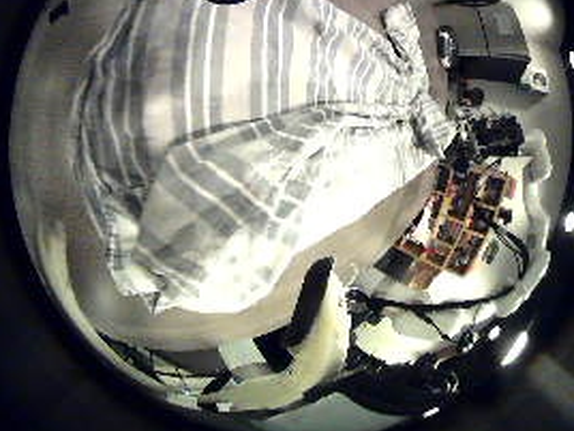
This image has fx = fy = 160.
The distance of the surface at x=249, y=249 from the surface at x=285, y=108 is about 10.9 cm.
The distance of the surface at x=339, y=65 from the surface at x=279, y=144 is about 12.7 cm.
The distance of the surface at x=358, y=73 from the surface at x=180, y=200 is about 20.9 cm.
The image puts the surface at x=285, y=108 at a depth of 11.4 cm.
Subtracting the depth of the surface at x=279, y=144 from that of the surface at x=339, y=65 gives 2.5 cm.
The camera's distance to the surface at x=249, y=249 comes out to 8.8 cm.
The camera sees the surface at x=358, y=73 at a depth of 12.5 cm.
